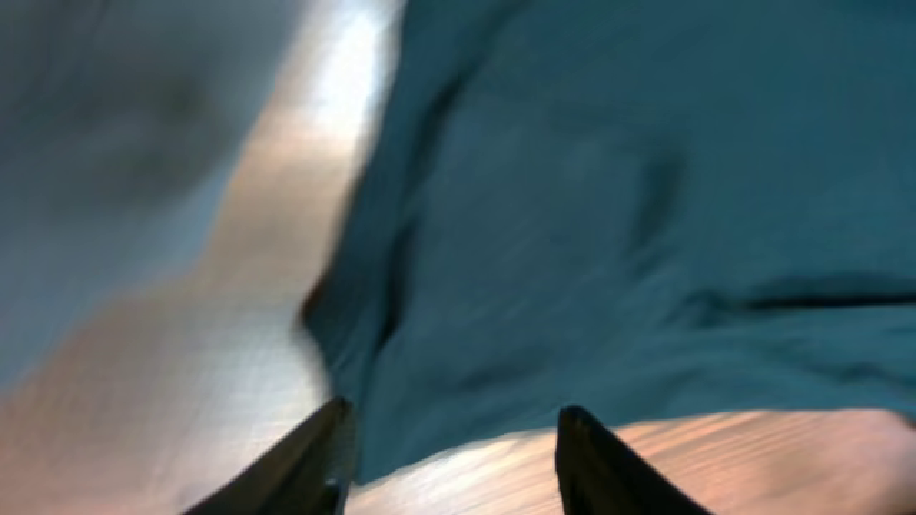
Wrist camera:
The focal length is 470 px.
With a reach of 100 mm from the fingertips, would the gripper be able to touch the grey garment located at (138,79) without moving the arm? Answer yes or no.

No.

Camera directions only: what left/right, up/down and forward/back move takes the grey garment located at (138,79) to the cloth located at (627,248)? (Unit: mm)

Right 180 mm / down 50 mm / forward 83 mm.

